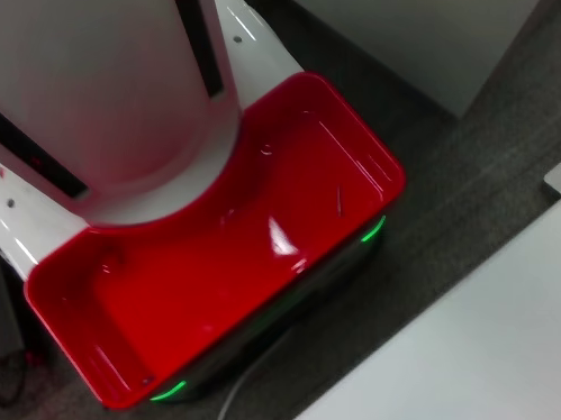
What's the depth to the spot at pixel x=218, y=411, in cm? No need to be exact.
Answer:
Estimated at 90 centimetres.
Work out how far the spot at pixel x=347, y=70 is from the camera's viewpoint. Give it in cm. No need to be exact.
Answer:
Depth: 102 centimetres.
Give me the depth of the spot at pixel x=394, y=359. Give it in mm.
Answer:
The camera is 219 millimetres from the spot at pixel x=394, y=359.
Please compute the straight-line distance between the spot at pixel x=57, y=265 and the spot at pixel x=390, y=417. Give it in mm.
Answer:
That's roughly 493 millimetres.
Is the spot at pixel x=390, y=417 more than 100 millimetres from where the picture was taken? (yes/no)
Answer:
yes
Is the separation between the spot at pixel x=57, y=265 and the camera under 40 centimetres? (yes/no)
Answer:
no
